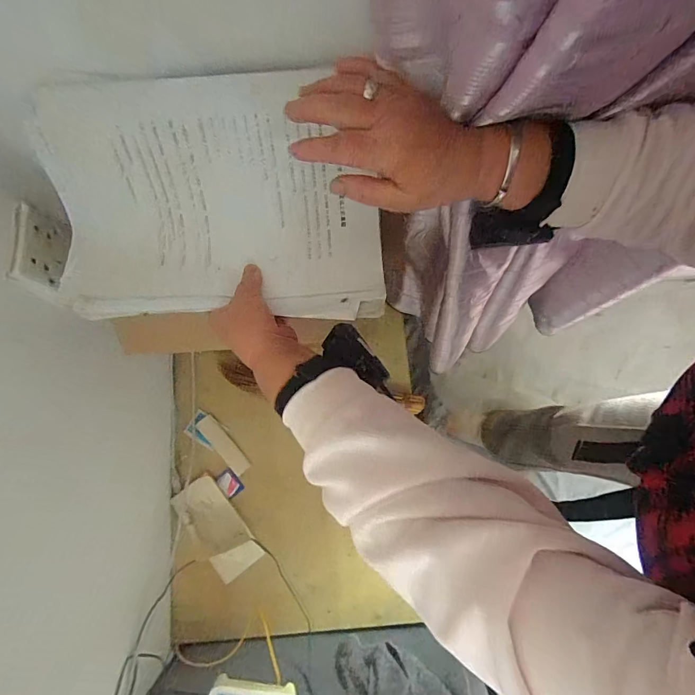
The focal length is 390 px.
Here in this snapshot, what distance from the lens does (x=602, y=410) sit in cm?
57.1

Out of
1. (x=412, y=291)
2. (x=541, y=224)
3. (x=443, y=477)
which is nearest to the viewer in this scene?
(x=443, y=477)

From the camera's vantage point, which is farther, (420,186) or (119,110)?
(119,110)

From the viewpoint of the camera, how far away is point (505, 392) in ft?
2.895

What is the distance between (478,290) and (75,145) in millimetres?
435

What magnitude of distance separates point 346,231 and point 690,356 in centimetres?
91.8

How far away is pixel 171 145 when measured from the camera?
0.349 m

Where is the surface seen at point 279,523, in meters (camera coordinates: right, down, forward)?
(-0.110, 0.285, 0.633)

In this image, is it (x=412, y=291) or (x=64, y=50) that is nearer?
(x=64, y=50)

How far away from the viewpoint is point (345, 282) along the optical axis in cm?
37.1

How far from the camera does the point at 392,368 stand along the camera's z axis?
682 mm

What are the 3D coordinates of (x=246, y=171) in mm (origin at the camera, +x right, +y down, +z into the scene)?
(-95, -164, 365)

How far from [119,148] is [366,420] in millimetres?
324

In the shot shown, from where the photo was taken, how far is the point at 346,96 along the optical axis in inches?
10.16

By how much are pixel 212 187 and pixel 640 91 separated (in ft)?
1.107

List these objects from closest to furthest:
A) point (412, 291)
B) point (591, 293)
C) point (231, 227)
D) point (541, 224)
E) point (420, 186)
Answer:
point (420, 186) < point (541, 224) < point (231, 227) < point (591, 293) < point (412, 291)

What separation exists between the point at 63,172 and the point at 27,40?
0.100 meters

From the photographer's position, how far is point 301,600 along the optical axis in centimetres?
59.4

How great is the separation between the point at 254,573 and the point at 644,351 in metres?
0.938

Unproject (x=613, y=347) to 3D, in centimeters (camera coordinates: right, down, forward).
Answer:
(61.9, 0.1, 90.6)

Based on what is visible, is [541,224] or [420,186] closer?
[420,186]

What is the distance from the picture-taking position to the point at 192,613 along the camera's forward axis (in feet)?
1.955

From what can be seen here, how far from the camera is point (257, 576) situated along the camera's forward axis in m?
0.605
